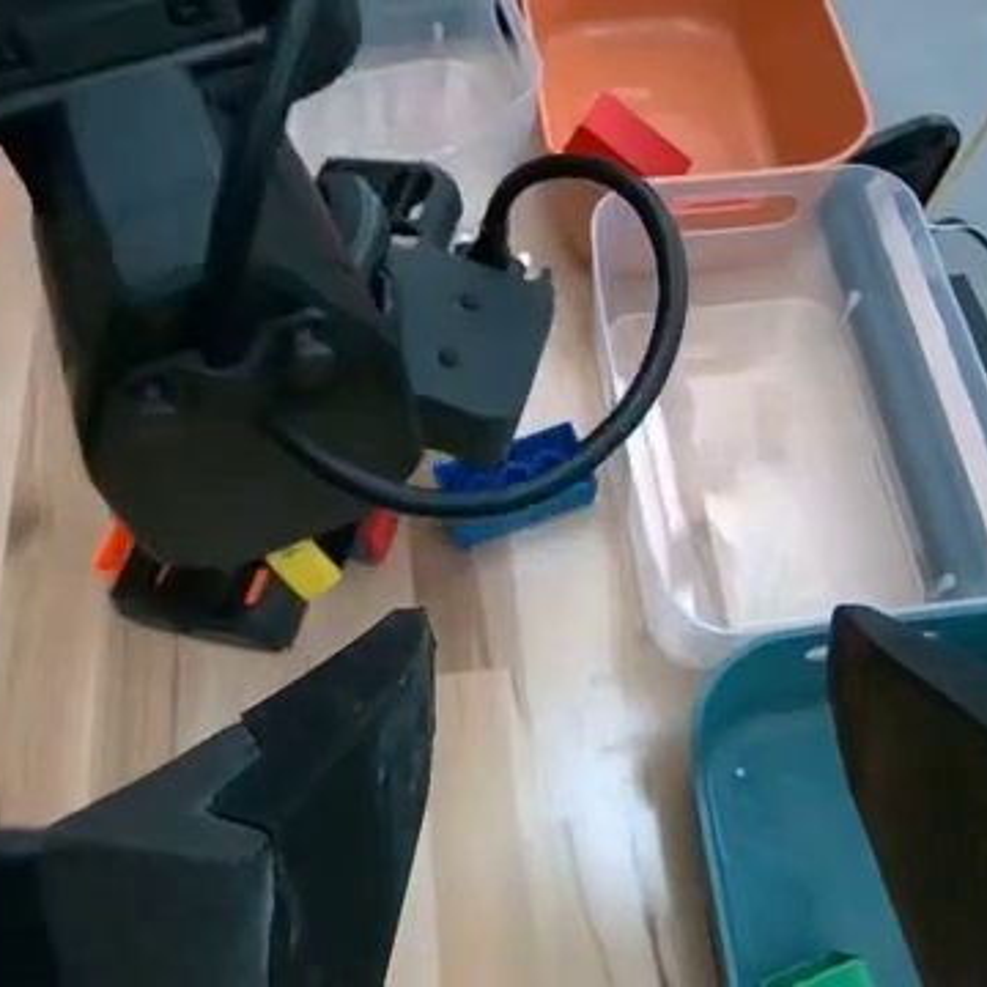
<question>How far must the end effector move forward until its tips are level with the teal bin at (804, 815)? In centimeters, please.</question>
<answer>18.5</answer>
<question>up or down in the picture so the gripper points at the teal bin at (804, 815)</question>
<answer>down</answer>
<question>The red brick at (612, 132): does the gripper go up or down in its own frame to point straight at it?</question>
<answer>up</answer>
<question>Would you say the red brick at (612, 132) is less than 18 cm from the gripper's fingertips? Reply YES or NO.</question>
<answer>NO</answer>
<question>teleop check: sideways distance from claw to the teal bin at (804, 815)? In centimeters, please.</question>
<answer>right by 9.3</answer>
